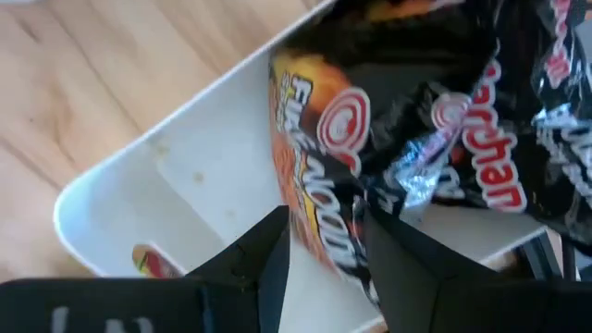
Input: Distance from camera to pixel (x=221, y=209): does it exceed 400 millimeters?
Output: nope
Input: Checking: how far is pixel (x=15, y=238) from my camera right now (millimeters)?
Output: 205
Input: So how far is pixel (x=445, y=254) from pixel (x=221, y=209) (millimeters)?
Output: 165
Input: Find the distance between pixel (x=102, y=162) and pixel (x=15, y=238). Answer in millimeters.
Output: 89
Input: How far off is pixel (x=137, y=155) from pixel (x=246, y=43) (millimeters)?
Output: 100
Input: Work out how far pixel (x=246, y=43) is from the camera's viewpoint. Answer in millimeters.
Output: 173
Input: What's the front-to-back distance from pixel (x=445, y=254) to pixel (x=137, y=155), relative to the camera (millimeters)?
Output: 123
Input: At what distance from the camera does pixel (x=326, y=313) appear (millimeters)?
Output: 179
